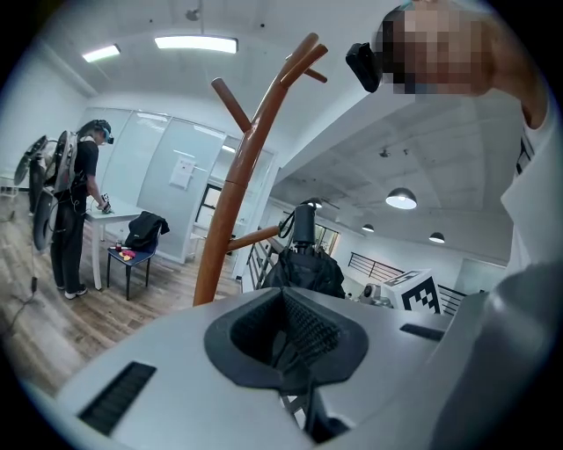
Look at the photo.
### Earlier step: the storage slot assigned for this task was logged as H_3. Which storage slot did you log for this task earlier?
The storage slot logged earlier was H_3.

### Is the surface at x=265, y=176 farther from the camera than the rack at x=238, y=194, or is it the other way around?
surface at x=265, y=176

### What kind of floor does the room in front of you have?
The floor looks like wood planks.

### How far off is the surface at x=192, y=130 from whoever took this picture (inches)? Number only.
71.7

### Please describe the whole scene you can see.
You are in a bright indoor room with white walls and ceiling lights, and a brown wooden stand with branch-like pegs rises in front of you. On the left, a person in dark clothes wearing headgear stands at a white table, near a chair with a black garment on it. Another person, whose face is blurred out, leans in at the upper right, and a black-and-white square marker is visible below.

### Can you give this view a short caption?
Indoor workspace with a coat stand

